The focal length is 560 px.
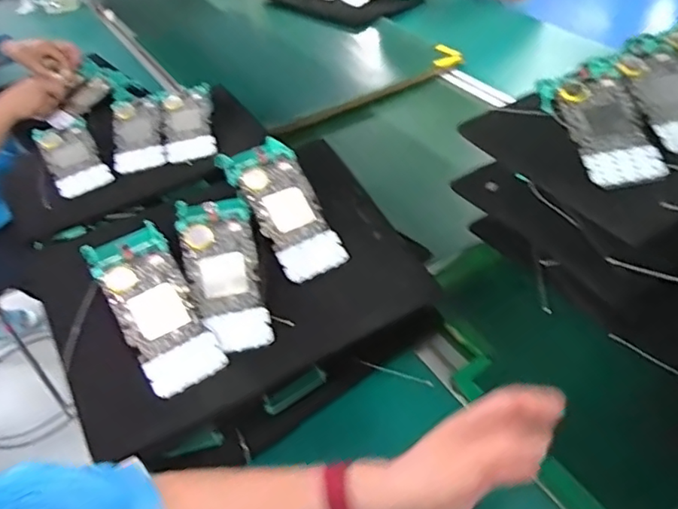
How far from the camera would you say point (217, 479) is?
1.414 feet

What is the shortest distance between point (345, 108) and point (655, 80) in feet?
1.792

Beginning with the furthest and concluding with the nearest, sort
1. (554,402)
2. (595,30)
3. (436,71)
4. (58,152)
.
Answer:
(595,30), (436,71), (58,152), (554,402)

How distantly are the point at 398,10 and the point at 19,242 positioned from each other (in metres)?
0.973

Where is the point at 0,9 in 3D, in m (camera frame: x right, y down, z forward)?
(-1.079, -0.781, 1.797)

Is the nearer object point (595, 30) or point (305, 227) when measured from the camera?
point (305, 227)

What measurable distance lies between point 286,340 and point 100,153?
45.4 cm

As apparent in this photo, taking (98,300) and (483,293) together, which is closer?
(98,300)

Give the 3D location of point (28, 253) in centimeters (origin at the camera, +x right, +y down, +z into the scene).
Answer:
(-60.6, -0.2, 110.2)

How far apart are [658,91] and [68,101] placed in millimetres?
1001

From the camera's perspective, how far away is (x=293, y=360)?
527 millimetres

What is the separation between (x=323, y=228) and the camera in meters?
0.599

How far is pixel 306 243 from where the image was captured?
0.587m

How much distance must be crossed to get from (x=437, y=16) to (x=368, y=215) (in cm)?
95.1

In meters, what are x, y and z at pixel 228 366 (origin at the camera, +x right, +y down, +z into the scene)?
(-0.103, 0.104, 0.523)

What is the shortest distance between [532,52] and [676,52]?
0.799 metres

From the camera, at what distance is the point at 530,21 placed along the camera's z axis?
4.365ft

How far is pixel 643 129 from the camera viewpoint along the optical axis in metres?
0.555

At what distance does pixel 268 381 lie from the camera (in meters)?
0.512

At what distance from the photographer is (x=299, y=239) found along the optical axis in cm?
58.5

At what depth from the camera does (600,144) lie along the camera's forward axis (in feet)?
1.788

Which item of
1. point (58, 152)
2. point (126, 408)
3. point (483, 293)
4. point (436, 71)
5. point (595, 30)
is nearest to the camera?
point (126, 408)
